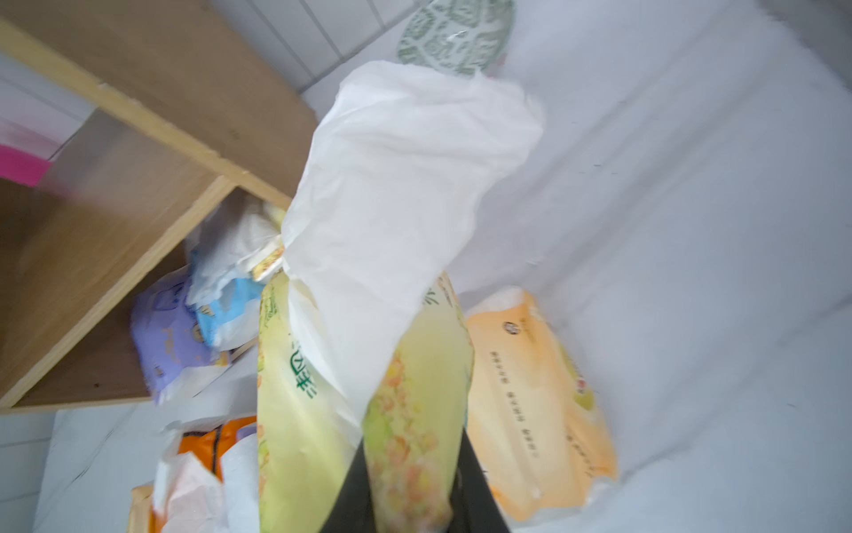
Input: Calculate the tool-frame translation, excluding approach, that aligns the gripper with the white tissue located at (421, 136).
[1] right: 0 mm, up: 79 mm [2] right: 0 mm, down: 79 mm
Output: 1
Input: Identify whether the patterned bowl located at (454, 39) is left or right of the gripper in the image.
[1] right [2] left
Output: 1
Input: Would the hand remain short of the patterned bowl following a 160 mm forward move along its axis?
[1] No [2] Yes
Output: 2
Input: What's the range from the camera to the white tissue located at (421, 136)?
[1] 102 mm [2] 150 mm
Output: 1
Input: how far is the patterned bowl off the gripper line vertically in the hand cam
[1] down: 153 mm [2] up: 153 mm
Output: 2
